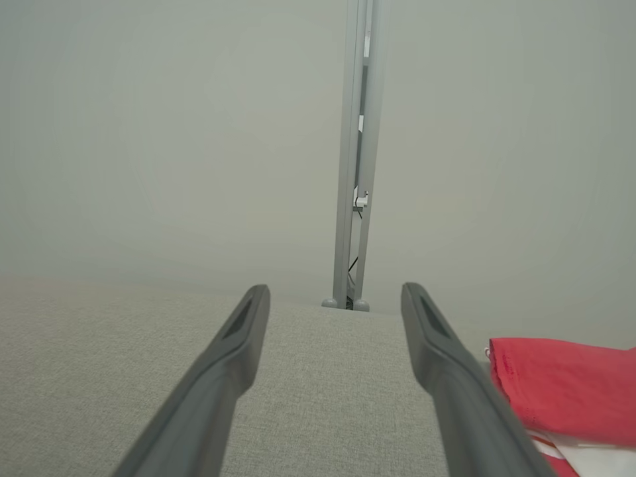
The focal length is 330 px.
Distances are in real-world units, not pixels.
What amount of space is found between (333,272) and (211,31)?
0.551 meters

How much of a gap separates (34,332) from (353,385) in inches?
15.02

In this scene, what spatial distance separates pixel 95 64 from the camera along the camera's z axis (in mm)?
729

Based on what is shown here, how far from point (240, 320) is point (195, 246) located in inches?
29.48

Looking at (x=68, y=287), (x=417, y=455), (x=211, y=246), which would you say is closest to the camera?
(x=417, y=455)

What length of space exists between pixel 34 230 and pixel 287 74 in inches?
29.72

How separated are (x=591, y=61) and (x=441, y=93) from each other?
0.873ft

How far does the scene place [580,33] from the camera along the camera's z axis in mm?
571

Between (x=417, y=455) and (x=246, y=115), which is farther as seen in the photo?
(x=246, y=115)

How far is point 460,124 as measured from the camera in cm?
64.5

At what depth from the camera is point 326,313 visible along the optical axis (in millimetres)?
462

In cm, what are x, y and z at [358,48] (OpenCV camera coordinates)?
(7.8, -36.5, 65.2)

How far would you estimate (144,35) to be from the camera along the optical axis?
2.299ft

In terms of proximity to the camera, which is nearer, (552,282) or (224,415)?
(224,415)

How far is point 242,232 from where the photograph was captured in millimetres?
765

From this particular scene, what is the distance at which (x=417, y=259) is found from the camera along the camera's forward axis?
2.360 ft

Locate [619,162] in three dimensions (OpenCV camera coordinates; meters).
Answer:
(0.578, -0.147, 0.599)

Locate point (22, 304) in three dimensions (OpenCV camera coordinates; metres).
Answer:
(-0.421, 0.094, 0.464)

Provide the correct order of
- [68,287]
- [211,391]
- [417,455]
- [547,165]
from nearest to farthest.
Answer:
1. [211,391]
2. [417,455]
3. [68,287]
4. [547,165]

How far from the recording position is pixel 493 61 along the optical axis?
0.610m

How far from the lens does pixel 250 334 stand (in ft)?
0.281

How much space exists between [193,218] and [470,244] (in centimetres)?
62.5

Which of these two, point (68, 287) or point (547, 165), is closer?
point (68, 287)
